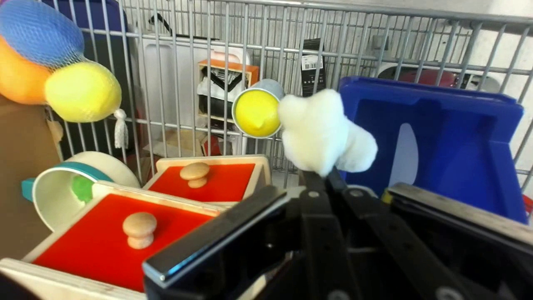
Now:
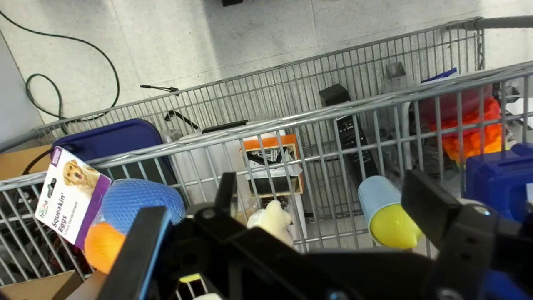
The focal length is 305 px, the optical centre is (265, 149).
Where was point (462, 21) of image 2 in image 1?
[460, 15]
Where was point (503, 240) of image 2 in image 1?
on the gripper
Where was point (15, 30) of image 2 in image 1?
out of view
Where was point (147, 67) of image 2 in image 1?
out of view
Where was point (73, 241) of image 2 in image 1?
out of view
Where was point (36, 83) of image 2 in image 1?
out of view
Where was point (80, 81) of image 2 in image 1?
out of view
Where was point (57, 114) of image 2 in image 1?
out of view
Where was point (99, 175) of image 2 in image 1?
out of view
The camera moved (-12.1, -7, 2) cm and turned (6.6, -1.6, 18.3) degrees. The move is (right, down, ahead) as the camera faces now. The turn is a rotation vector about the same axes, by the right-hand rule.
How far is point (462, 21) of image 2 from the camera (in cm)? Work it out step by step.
Same point in image 1: (460, 15)
Lens distortion: small
Without the rotation = (460, 15) rotated by (-6.6, 1.6, -18.3) degrees = (416, 0)
Parallax in x = 416 - 462 = -46 px
Pixels from centre = 416 - 265 = 151 px
Depth = (focal length · move right - pixels from centre · move ahead) / parallax = (305 · (-12.1) - 151 · 2) / (-46) = (-3690.5 - 302) / (-46) = -3992.5 / (-46) = 86.8 cm
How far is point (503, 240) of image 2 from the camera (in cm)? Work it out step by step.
Same point in image 1: it moves with the camera, so can't triangulate
Estimated depth ≈ 11.1 cm
